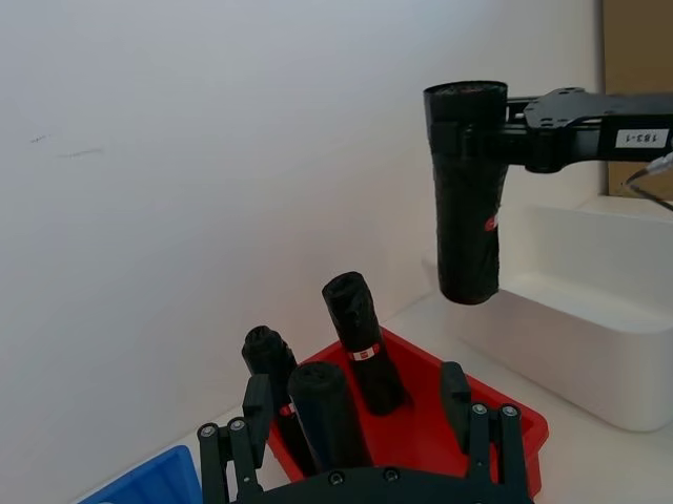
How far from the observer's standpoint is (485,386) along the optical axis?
1.183 ft

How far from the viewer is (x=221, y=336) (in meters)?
0.52

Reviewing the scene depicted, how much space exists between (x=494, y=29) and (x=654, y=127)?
1.729 feet

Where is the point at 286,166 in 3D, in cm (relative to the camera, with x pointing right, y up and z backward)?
(-6.5, 10.0, -51.8)

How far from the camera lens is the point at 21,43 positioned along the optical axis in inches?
14.83

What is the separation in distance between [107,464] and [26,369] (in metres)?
0.15

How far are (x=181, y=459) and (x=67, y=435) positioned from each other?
16.6 centimetres

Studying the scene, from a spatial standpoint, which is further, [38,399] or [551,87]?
[551,87]

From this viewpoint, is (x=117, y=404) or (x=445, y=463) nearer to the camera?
(x=445, y=463)

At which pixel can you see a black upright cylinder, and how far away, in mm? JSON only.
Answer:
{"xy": [327, 415], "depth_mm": 274}

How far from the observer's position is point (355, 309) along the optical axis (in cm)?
39.1

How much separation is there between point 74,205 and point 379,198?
0.37 metres

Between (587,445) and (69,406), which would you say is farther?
(69,406)

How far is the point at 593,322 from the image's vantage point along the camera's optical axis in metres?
0.32

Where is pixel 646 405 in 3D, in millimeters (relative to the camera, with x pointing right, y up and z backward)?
(248, -128, -330)

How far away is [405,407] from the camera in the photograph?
17.68 inches

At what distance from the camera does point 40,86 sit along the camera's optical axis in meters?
0.39

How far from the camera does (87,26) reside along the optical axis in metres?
0.40
